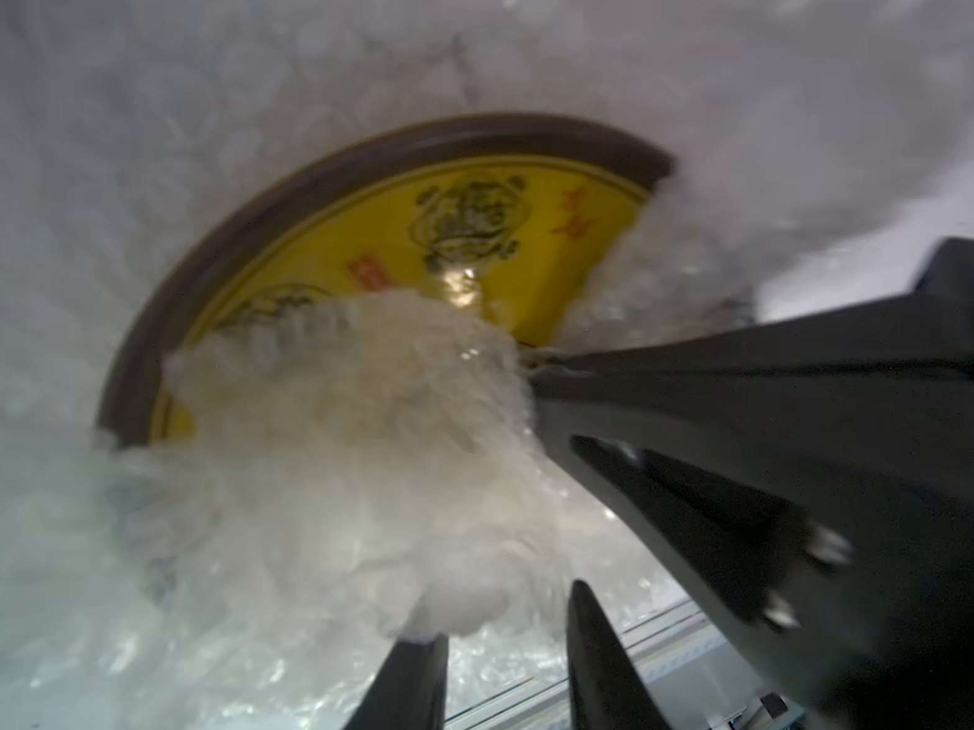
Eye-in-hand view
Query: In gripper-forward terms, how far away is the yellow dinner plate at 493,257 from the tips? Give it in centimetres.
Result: 3.0 cm
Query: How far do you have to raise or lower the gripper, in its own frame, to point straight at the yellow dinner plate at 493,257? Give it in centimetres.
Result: up 6.7 cm
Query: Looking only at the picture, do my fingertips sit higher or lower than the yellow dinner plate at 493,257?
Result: lower
